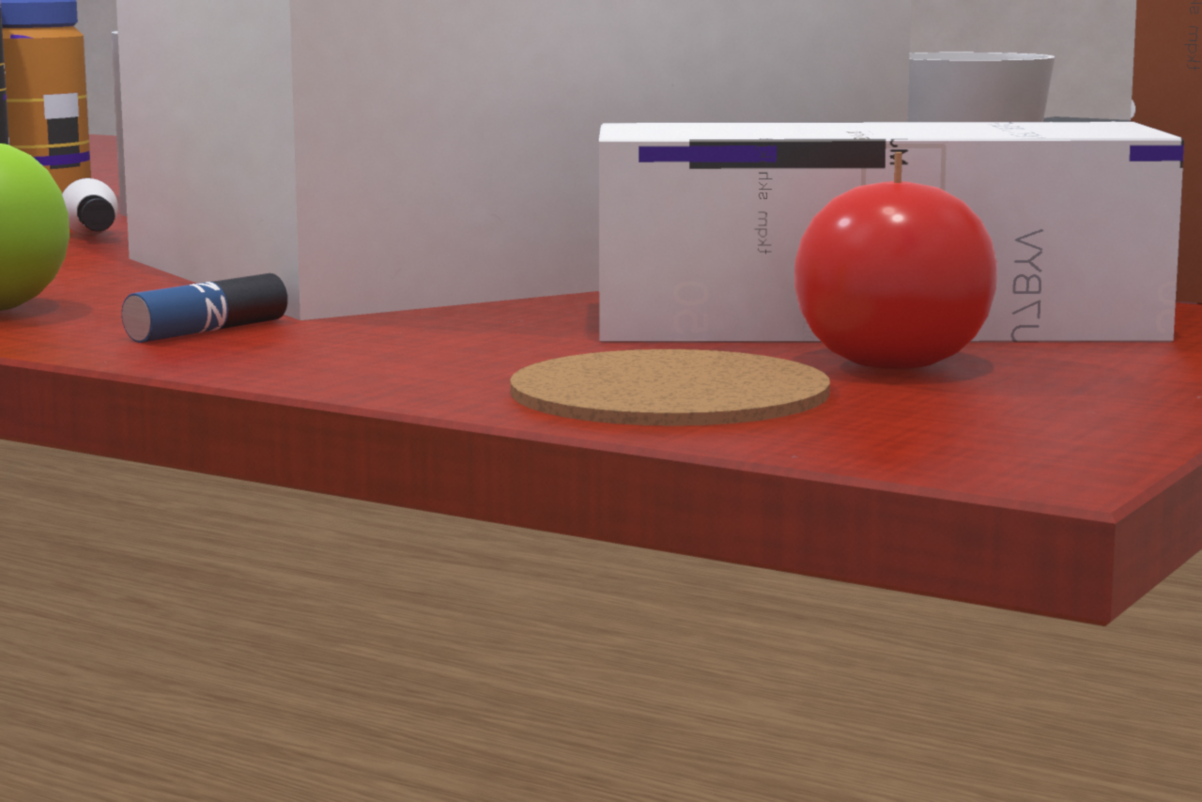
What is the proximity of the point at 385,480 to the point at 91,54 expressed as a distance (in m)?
4.12

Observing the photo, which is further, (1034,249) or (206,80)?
(206,80)

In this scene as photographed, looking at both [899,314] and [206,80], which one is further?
[206,80]

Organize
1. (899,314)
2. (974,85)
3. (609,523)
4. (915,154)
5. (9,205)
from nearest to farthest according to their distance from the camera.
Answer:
(609,523) < (899,314) < (915,154) < (9,205) < (974,85)

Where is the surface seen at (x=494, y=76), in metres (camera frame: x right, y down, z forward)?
(-0.043, -0.130, 0.837)

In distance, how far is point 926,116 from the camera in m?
0.99

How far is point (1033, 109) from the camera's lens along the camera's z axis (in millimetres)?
989

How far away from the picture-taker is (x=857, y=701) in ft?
9.64

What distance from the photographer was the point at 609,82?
86.5cm

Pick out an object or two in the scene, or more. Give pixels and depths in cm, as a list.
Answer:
- box (762, 185): 74.9 cm
- battery (204, 307): 77.5 cm

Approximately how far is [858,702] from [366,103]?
2238mm

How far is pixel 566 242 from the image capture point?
0.87 m

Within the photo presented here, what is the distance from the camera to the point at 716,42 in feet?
2.92

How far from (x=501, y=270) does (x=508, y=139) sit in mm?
53

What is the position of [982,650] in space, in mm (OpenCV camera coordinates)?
(576, 376, 3154)

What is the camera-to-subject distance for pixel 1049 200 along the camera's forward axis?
74.9cm

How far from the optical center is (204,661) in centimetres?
311.4

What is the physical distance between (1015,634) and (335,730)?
1077 mm
